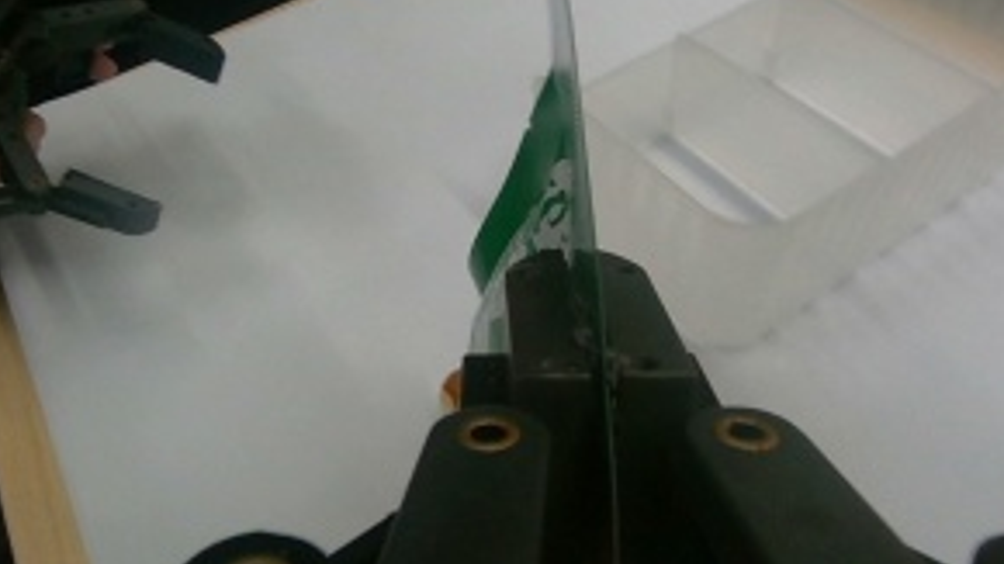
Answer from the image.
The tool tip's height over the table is 19.1 cm.
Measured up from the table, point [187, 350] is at 0.0 cm.
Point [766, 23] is 4.0 cm above the table.
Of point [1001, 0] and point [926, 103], point [1001, 0] is higher.
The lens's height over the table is 28.3 cm.
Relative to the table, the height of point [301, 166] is 0.0 cm.
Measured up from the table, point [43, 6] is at 11.5 cm.
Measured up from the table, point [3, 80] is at 11.0 cm.
